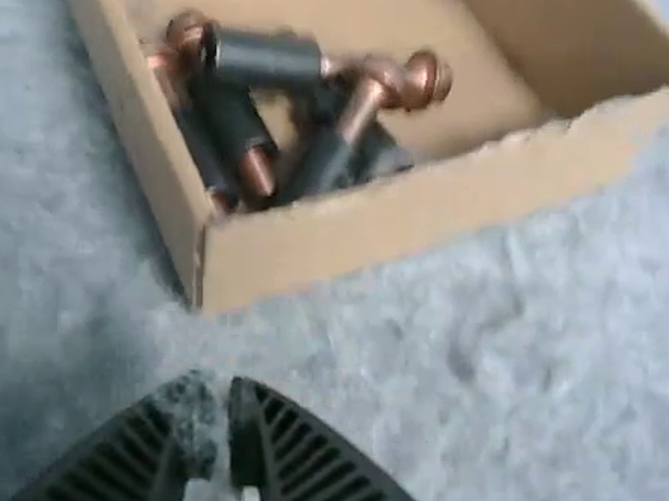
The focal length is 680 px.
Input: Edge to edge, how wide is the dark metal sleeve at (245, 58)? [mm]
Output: Roughly 16 mm
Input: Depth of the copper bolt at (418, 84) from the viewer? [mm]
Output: Roughly 223 mm
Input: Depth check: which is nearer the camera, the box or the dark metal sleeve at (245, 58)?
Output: The dark metal sleeve
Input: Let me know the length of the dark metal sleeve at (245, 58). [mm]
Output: Roughly 37 mm
